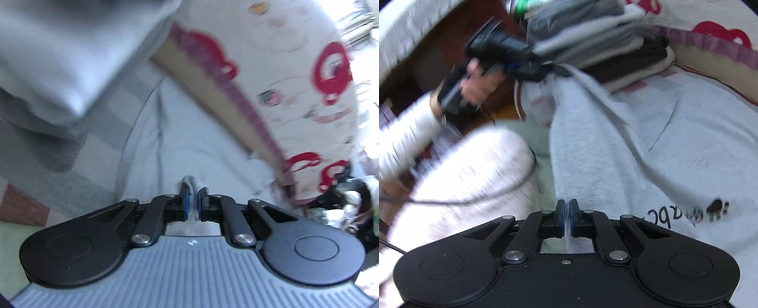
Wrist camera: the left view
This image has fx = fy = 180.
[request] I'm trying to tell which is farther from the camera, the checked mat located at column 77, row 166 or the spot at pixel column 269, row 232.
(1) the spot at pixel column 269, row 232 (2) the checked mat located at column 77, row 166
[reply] 2
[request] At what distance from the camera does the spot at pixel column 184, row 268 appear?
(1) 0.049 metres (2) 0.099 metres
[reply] 1
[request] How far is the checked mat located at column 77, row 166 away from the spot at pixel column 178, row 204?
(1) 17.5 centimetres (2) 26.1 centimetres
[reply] 1
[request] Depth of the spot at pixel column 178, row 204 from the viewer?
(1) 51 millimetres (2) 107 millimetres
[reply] 2
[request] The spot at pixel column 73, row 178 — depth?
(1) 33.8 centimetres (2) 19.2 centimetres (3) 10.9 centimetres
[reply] 2
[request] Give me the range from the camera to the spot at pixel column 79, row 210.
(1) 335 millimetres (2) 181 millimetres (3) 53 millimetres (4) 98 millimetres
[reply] 2
